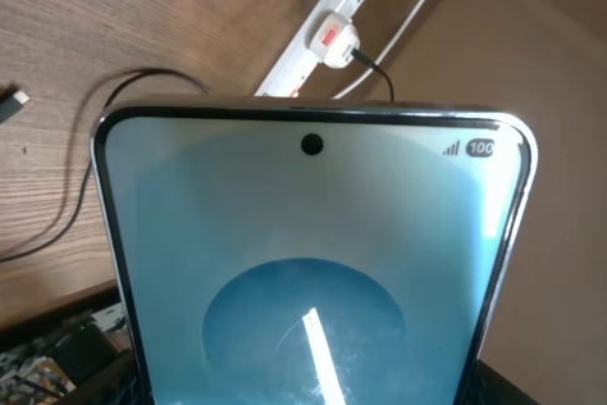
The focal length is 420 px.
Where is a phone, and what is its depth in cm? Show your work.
Location: (313, 219)
Edge pixels: (117, 278), (502, 276)
Size in the image = sqrt((502 - 117)^2 + (278 - 276)^2) = 385 px
True size: about 7.3 cm
Depth = focal length * true size / size in the image = 420 * 7.3 / 385 = 8.0 cm
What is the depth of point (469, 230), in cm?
7.3
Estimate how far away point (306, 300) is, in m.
0.08
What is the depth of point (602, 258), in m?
0.76
